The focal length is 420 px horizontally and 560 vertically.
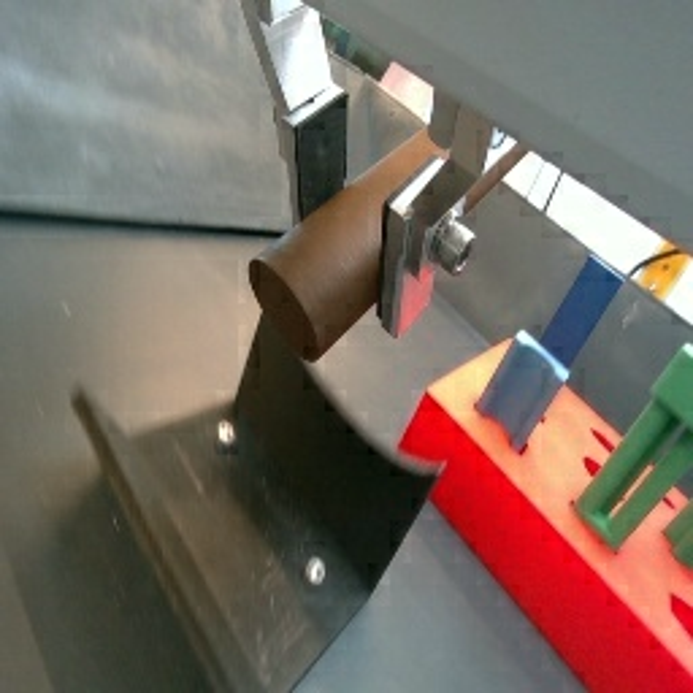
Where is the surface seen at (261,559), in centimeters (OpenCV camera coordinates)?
(-3.7, 7.6, 20.1)

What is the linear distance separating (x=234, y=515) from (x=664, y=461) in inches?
9.78

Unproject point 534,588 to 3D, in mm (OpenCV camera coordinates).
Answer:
(124, 115, 266)

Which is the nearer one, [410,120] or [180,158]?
[180,158]

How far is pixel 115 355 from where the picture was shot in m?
0.252

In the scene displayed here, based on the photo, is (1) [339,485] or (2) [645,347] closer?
(1) [339,485]

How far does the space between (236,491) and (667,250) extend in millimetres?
574

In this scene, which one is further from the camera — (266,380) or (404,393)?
(404,393)

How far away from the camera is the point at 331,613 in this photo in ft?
0.656

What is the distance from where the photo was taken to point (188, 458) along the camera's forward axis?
0.719 feet

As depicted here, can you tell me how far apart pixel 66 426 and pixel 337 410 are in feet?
0.441

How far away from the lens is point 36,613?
6.04 inches

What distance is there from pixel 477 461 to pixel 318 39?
0.224m

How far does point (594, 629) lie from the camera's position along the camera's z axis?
248 mm

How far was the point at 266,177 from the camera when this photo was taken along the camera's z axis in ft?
1.555

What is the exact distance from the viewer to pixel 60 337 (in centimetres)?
24.2

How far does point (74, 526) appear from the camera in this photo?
0.585 feet

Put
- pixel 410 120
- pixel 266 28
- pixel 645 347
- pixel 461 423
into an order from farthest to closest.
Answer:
pixel 410 120
pixel 645 347
pixel 461 423
pixel 266 28

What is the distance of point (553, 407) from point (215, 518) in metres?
0.317

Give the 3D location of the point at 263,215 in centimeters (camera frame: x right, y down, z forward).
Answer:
(-8.2, -10.8, 46.4)

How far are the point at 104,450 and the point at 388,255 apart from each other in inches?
5.01

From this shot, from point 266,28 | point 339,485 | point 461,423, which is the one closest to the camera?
point 266,28

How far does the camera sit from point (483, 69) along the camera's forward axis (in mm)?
66
